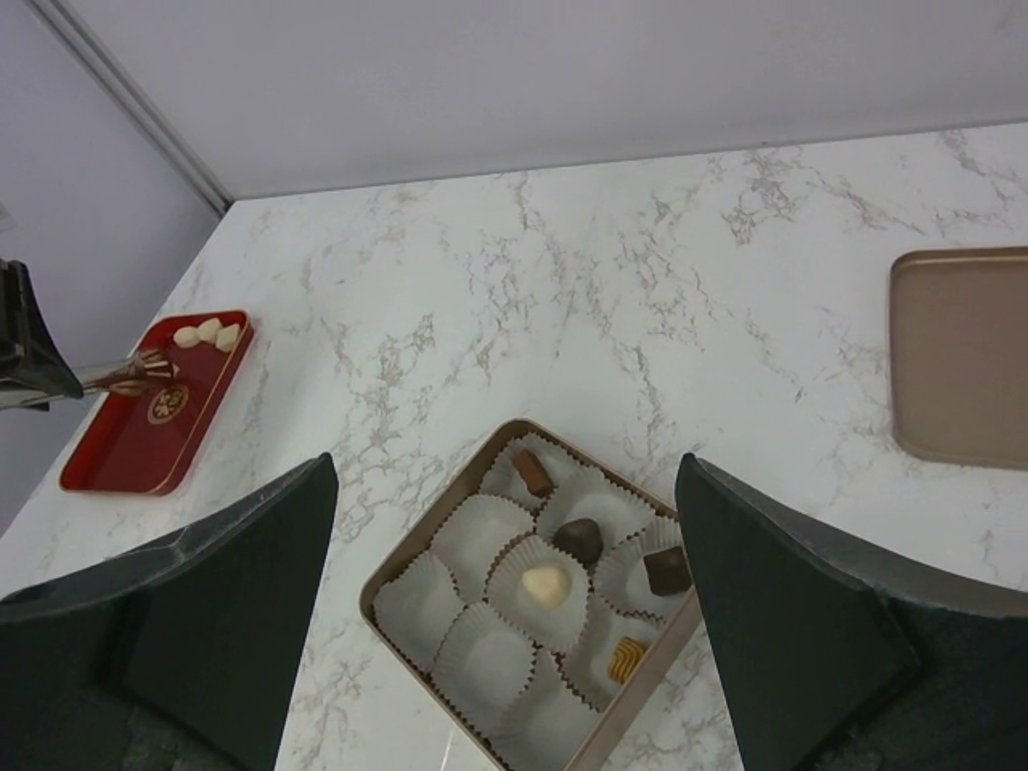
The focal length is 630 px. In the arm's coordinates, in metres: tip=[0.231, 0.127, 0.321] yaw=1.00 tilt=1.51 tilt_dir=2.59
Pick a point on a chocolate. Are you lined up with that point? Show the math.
Chocolate: pixel (669, 577)
Spot straight below the gripper: (675, 707)
Error right in the picture ≈ 0.010 m
Error up in the picture ≈ 0.074 m
Picture right, in the arm's axes = (cos(yaw), sin(yaw)) = (cos(1.00), sin(1.00)) = (0.540, 0.841)
Picture up, in the arm's axes = (-sin(yaw), cos(yaw)) = (-0.841, 0.540)
Move = error right · picture right + error up · picture up = 0.010 · (0.540, 0.841) + 0.074 · (-0.841, 0.540) = (-0.057, 0.048) m
Goal = tip + move = (0.231, 0.127) + (-0.057, 0.048) = (0.174, 0.175) m
Length of the move = √((-0.057)² + 0.048²) = 0.075 m
Lined up (within 0.02 m)? 0.075 ≥ 0.02, so no
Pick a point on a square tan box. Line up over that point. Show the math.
Square tan box: pixel (680, 627)
Spot straight below the gripper: (675, 707)
Error right in the picture ≈ 0.013 m
Error up in the picture ≈ 0.037 m
Picture right, in the arm's axes = (cos(yaw), sin(yaw)) = (cos(1.00), sin(1.00)) = (0.540, 0.841)
Picture up, in the arm's axes = (-sin(yaw), cos(yaw)) = (-0.841, 0.540)
Move = error right · picture right + error up · picture up = 0.013 · (0.540, 0.841) + 0.037 · (-0.841, 0.540) = (-0.024, 0.031) m
Goal = tip + move = (0.231, 0.127) + (-0.024, 0.031) = (0.207, 0.158) m
Length of the move = √((-0.024)² + 0.031²) = 0.039 m
Lined up before the move (within 0.02 m)? 0.039 ≥ 0.02, so no
